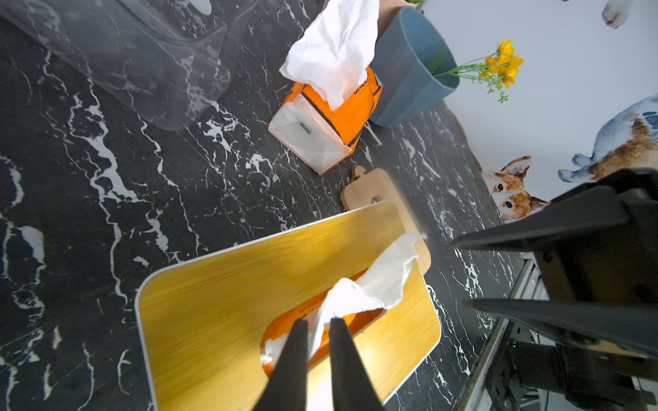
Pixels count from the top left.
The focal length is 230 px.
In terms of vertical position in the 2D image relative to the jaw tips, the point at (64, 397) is further down.
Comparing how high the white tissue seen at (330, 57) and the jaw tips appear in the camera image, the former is higher.
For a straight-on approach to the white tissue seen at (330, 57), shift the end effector 0.010 meters to the right and 0.107 meters up.
